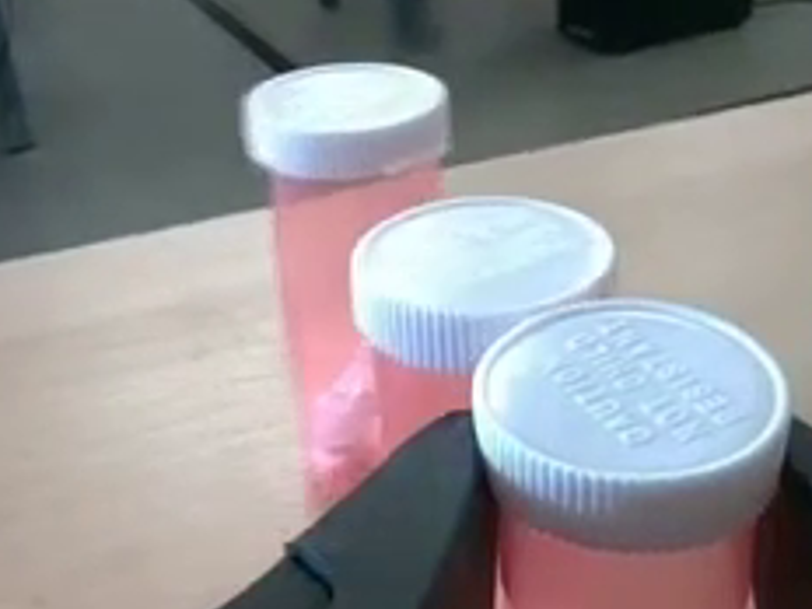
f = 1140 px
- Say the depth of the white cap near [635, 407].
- Estimated at 9 cm.
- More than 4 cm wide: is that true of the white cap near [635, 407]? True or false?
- false
